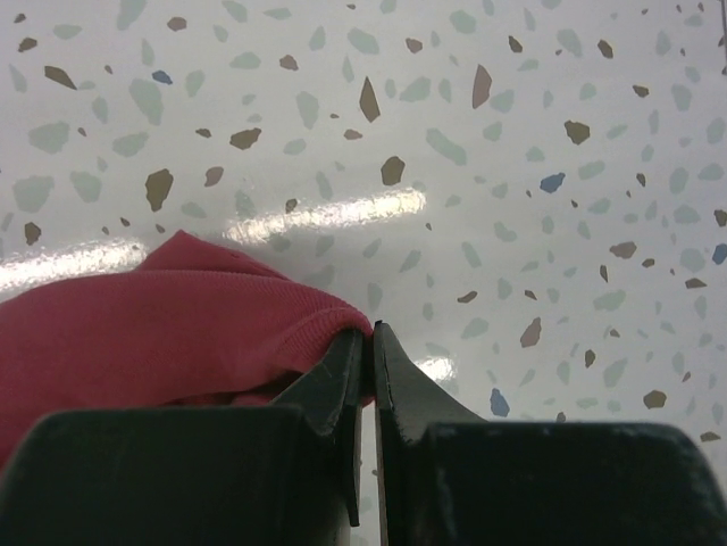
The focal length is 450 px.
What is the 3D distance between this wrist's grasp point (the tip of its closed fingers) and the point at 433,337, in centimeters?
15.3

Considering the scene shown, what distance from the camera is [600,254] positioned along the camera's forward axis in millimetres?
311

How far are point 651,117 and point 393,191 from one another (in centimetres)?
19.3

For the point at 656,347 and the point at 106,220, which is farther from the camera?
the point at 656,347

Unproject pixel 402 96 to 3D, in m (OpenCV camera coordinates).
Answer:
(0.019, -0.115, 0.280)

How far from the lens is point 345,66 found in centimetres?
27.2

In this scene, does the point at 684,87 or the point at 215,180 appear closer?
the point at 215,180

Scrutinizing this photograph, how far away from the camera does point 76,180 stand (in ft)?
0.829

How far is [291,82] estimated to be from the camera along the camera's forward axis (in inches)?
10.55

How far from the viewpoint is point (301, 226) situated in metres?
0.276

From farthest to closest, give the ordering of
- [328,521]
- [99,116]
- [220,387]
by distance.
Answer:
[99,116], [220,387], [328,521]

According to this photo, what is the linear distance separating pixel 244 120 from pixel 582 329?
0.263 m

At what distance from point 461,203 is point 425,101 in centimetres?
6.8

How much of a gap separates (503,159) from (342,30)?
130mm

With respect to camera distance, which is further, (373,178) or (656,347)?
(656,347)

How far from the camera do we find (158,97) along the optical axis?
256mm

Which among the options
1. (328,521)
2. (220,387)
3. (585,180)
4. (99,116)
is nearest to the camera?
(328,521)

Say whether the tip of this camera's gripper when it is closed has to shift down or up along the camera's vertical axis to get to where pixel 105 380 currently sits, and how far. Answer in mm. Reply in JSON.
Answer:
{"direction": "down", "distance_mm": 32}

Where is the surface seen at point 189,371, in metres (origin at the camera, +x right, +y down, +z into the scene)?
(-0.089, 0.044, 0.216)

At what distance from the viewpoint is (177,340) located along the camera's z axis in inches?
8.58

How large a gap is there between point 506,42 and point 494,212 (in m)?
0.110

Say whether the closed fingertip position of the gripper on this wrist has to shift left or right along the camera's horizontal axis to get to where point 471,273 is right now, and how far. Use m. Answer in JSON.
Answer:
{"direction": "right", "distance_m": 0.067}

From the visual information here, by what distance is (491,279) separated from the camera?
0.981 feet

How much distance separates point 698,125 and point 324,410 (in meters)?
0.364

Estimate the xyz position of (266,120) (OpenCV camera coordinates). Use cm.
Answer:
(-6.4, -9.6, 26.7)

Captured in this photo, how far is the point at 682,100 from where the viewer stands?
312mm

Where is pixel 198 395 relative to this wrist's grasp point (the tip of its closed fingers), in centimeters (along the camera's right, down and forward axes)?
(-8.5, 3.9, 7.1)
